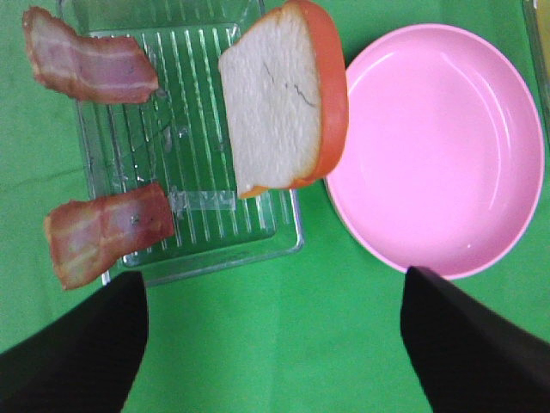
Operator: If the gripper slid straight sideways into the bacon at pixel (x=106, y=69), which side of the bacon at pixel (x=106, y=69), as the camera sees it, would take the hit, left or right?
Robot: right
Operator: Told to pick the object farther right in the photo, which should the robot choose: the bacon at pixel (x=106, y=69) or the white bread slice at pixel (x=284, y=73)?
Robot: the white bread slice
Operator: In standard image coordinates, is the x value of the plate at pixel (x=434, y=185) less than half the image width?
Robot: no
